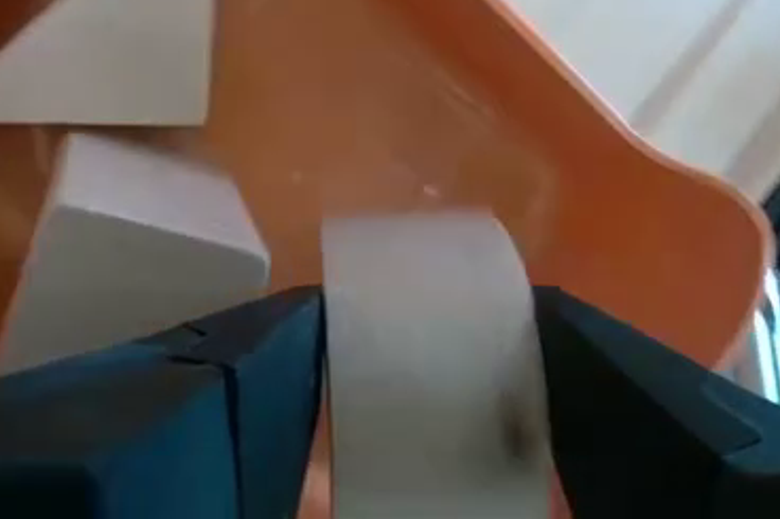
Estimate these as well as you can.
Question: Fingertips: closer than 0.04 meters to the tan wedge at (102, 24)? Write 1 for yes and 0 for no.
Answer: 0

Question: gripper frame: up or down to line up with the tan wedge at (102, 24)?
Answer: up

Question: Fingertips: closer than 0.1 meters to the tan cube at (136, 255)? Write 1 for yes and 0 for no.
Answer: 1

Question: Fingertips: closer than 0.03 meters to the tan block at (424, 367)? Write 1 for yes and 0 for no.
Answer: 1

